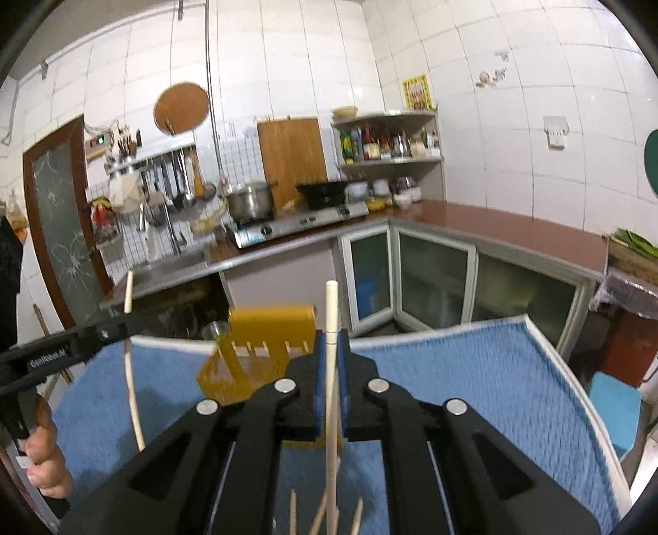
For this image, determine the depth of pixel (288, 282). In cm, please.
Pixel (288, 282) sits about 125.1 cm away.
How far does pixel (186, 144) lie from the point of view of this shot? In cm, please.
Pixel (186, 144) sits about 116.2 cm away.
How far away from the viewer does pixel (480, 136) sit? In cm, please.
116.5 cm.
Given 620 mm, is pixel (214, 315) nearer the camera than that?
Nope.
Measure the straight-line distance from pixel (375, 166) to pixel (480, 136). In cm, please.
Close to 84.4 cm.
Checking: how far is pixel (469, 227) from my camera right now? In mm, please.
Looks like 999 mm.
